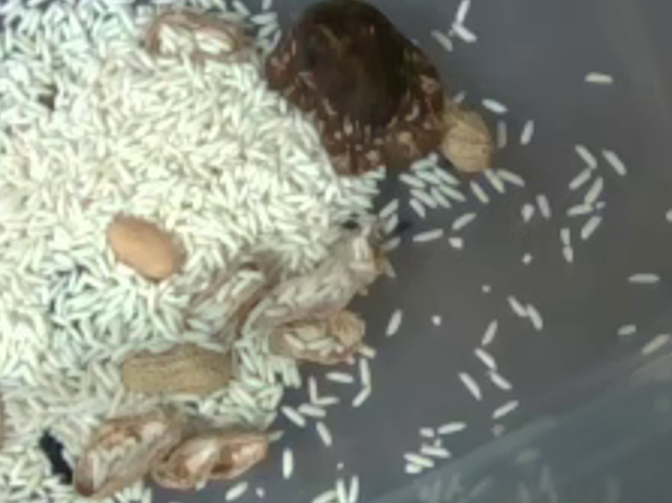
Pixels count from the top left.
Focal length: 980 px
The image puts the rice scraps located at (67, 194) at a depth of 9.2 inches.
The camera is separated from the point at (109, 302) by 9.1 inches.
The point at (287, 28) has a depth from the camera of 9.5 inches.
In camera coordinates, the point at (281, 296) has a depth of 9.1 inches.
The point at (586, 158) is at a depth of 9.4 inches.
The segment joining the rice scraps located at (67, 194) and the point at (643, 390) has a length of 5.7 inches.
